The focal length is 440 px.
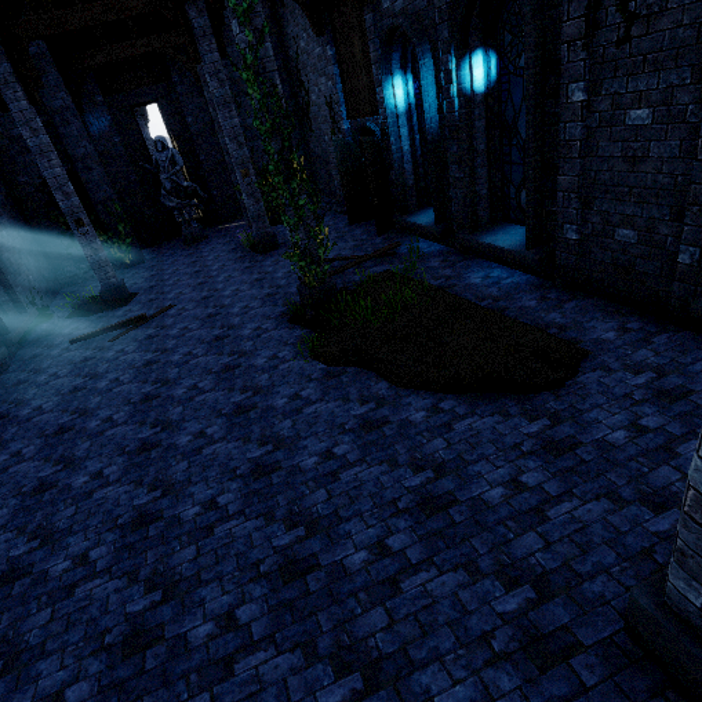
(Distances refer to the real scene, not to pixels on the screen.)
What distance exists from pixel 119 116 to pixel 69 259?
6.37 meters

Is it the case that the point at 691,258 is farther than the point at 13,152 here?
No

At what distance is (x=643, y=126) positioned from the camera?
5848 millimetres

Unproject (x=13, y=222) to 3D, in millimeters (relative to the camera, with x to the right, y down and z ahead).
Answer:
(-11424, -4312, 14236)

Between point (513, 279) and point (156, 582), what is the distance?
7.62 m

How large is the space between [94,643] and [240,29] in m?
8.34

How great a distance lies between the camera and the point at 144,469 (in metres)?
5.81

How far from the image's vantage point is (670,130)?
5.58m

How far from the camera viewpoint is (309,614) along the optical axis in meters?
3.68

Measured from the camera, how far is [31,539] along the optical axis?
16.6ft

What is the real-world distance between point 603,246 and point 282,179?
537 centimetres

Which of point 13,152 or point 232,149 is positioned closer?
point 232,149

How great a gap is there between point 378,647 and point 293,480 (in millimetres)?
2104

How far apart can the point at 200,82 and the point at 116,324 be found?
1060cm

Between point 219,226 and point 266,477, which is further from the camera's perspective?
point 219,226

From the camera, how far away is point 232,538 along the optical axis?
14.8 feet

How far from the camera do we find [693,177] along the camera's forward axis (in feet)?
17.9

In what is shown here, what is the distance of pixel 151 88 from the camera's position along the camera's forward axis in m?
17.8

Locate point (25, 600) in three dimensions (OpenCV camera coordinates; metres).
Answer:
(-3.42, 2.62, 4.30)

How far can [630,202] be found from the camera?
6.34 m

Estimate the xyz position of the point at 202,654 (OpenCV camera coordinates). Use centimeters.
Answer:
(-126, 255, 353)

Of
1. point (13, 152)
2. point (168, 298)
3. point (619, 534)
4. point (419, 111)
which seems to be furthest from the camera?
point (13, 152)

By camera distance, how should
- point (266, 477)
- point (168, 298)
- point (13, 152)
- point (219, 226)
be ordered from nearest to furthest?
1. point (266, 477)
2. point (168, 298)
3. point (13, 152)
4. point (219, 226)
